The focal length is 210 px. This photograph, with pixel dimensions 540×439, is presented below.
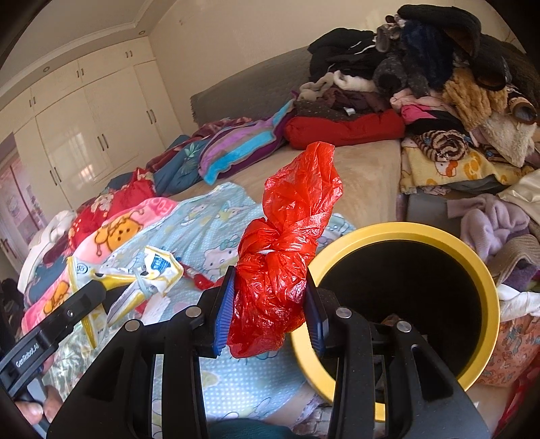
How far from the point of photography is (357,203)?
44.4 cm

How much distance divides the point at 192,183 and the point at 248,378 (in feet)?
2.989

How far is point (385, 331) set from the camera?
0.212 ft

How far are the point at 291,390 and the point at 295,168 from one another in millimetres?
302

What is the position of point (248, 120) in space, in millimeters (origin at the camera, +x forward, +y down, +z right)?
(1407, -754, -145)

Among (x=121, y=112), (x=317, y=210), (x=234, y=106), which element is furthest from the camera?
(x=121, y=112)

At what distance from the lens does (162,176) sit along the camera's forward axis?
0.879 m

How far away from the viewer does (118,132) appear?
204.3 centimetres

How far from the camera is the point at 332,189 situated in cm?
13.3

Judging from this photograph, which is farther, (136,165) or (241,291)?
(136,165)

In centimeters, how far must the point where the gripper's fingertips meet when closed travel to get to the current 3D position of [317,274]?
14.6

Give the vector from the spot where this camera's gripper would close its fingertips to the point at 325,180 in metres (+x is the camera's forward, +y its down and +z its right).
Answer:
(0.005, -0.065, 0.038)

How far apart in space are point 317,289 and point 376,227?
0.773 feet

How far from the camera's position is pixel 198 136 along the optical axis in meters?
1.372

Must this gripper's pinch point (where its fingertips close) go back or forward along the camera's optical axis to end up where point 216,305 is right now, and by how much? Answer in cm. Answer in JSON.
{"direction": "back", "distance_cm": 4.7}

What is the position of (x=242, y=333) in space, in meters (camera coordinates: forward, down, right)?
(0.099, 0.060, -0.014)

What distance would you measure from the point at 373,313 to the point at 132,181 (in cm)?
120.5

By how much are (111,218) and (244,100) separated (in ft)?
4.918

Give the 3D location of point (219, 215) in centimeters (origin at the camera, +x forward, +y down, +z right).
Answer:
(50.6, -1.5, -12.2)

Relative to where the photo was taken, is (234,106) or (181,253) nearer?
(181,253)

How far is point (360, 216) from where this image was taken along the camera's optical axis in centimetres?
42.9

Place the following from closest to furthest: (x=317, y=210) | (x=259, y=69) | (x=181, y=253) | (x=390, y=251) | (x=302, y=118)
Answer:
1. (x=317, y=210)
2. (x=390, y=251)
3. (x=181, y=253)
4. (x=302, y=118)
5. (x=259, y=69)

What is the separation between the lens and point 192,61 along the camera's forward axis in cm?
185.1

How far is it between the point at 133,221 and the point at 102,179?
2.274 meters

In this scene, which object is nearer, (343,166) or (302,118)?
(343,166)

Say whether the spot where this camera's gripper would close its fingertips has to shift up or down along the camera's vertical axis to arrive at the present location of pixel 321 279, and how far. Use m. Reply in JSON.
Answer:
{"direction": "down", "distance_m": 0.039}

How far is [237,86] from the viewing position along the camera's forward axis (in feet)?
5.225
